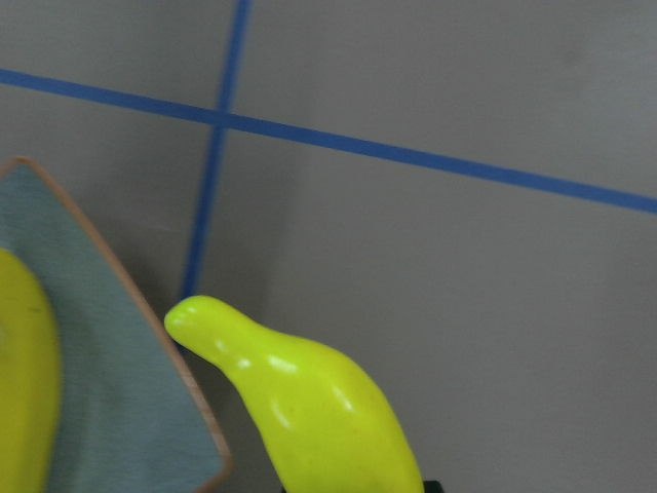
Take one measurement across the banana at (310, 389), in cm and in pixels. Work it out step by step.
Real size ≈ 3.5 cm
Endpoints: (258, 428), (350, 360)
Apparent size = √((350 - 258)² + (428 - 360)²) = 114 px
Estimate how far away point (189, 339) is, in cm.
16.0
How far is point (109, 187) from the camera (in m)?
0.334
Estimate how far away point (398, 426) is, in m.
0.141
